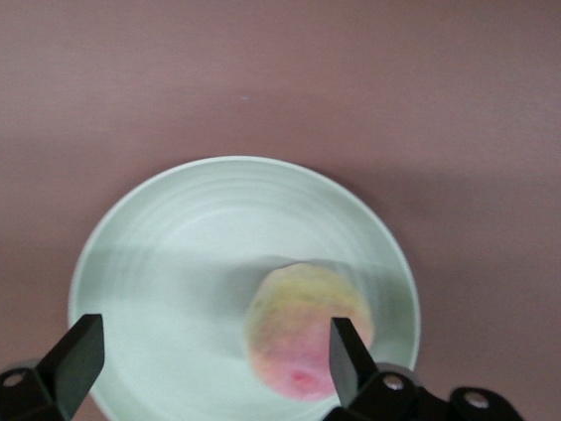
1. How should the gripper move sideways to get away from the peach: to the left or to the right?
Left
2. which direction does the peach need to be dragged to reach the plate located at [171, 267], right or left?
Left
